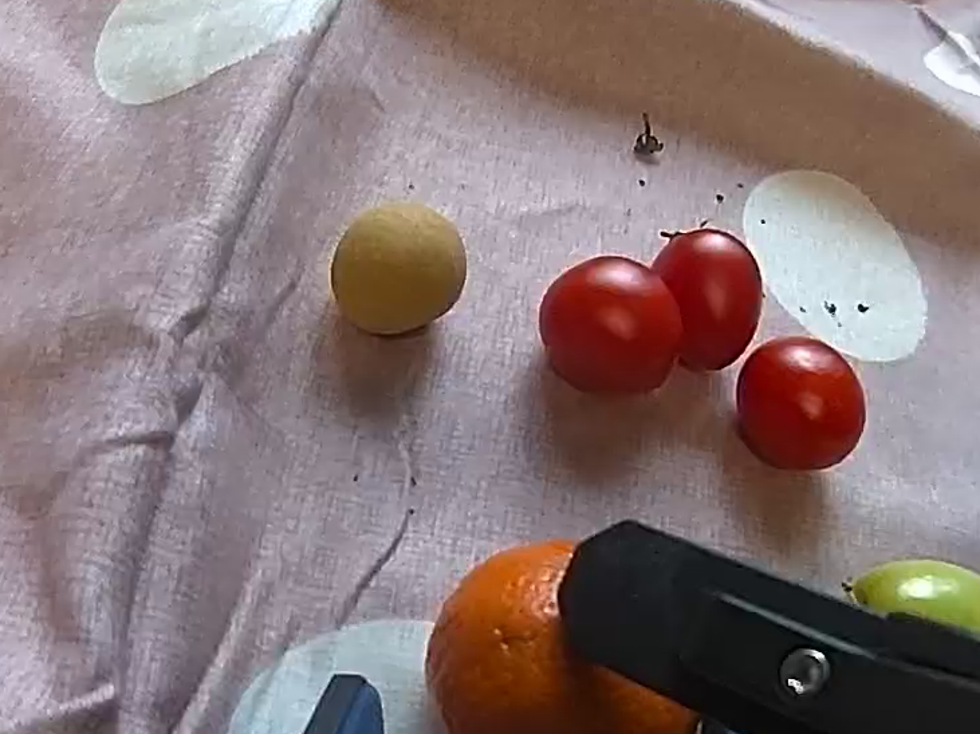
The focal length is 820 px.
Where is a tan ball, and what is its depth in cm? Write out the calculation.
Location: (400, 259)
Endpoints: (331, 269), (465, 269)
Apparent size = 465 − 331 = 134 px
True size ≈ 2.6 cm
Distance from the camera = focal length × true size ÷ apparent size = 820 × 2.6 ÷ 134 = 15.9 cm
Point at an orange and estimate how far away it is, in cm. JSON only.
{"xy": [548, 730], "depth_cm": 10.6}
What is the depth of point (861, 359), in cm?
21.0
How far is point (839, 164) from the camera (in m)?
0.239
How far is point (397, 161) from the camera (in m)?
0.180
